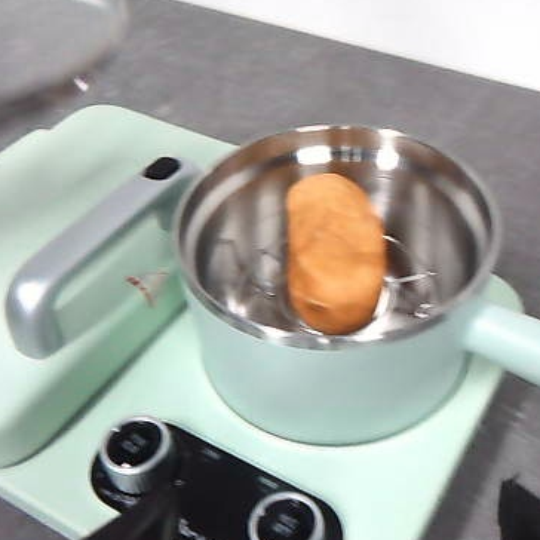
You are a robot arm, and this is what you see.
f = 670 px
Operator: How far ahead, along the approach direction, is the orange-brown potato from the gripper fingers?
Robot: 0.207 metres
